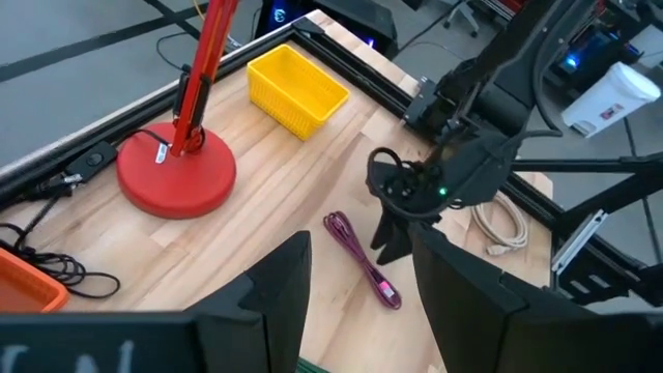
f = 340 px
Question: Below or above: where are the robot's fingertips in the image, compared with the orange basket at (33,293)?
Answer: above

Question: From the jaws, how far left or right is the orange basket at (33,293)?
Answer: left: 0.290 m

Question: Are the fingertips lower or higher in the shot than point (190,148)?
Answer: lower

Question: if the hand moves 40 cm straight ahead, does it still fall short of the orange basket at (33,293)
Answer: nope

